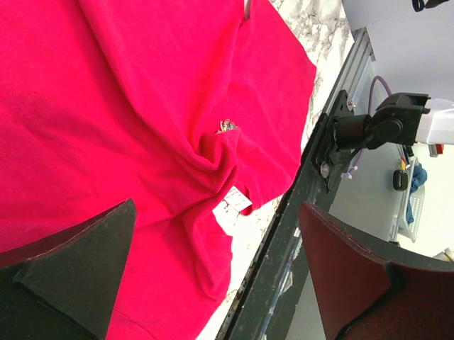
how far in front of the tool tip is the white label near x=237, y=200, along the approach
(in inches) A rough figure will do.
3 in
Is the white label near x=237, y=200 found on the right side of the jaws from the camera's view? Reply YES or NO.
YES
